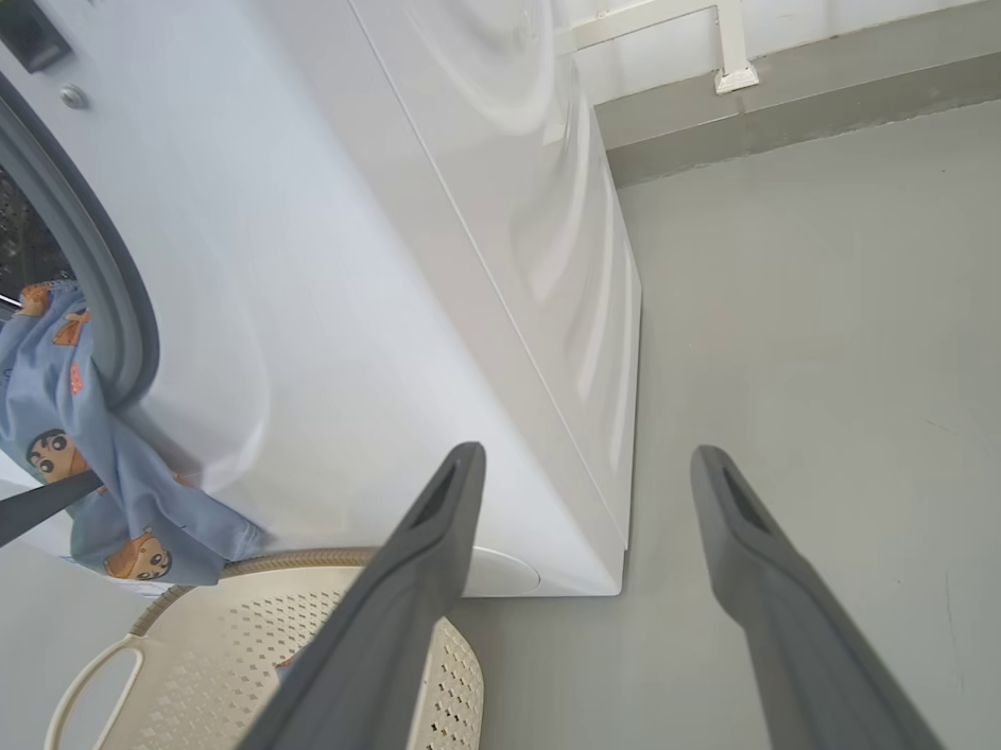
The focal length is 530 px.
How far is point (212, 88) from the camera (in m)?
0.152
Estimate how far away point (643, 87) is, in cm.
94.9
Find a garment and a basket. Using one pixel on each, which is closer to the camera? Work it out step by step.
Garment: pixel (154, 529), depth: about 33.0 cm
Basket: pixel (211, 638), depth: about 43.4 cm
Comparison: 33.0 < 43.4
Closer: garment
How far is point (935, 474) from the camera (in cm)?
41.1
